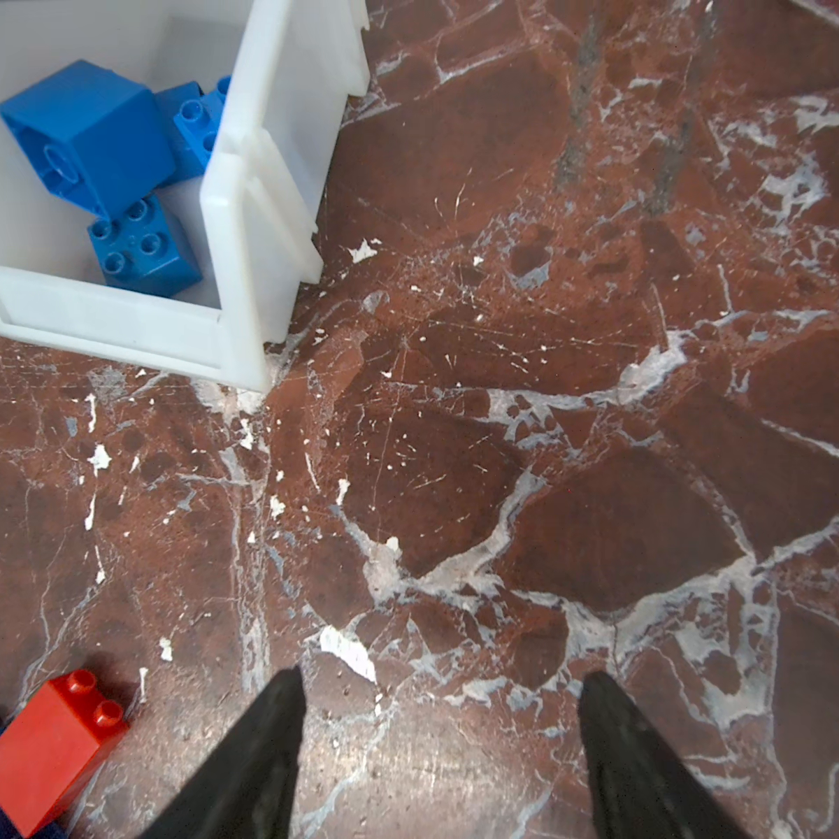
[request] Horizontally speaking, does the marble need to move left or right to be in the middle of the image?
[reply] left
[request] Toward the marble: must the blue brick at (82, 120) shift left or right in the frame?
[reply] right
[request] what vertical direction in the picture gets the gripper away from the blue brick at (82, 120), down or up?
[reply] down
